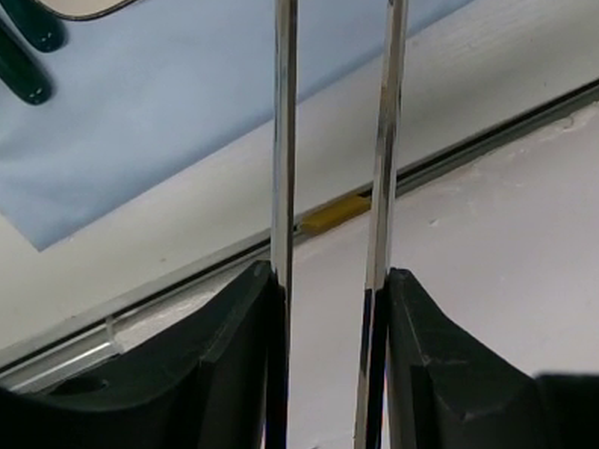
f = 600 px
1. How much distance separates the camera from the spot at (431, 147), in metres?
~0.319 m.
2. What's nearer the camera in this picture, the spot at (53, 109) or the spot at (40, 401)?
The spot at (40, 401).
3. What's the depth of the spot at (273, 226) in this frame, in metres?
~0.312 m.
4. i need the depth for the spot at (20, 138)
I need it in metres.
~0.281 m.
5. Which of these two is further from the camera: the spot at (147, 6), the spot at (297, 176)?
The spot at (297, 176).
